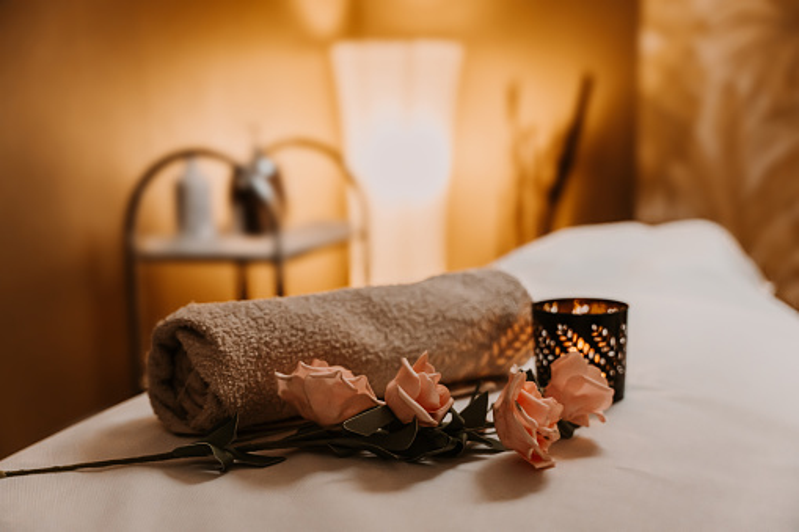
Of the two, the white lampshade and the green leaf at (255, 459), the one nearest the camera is the green leaf.
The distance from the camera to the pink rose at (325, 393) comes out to 94.5 centimeters.
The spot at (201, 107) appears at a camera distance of 245.4 centimeters.
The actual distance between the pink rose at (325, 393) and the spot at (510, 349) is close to 25.4 centimeters.
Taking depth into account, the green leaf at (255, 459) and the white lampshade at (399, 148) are 190.4 centimeters apart.
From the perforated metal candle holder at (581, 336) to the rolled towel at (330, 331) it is 22.2 centimeters.
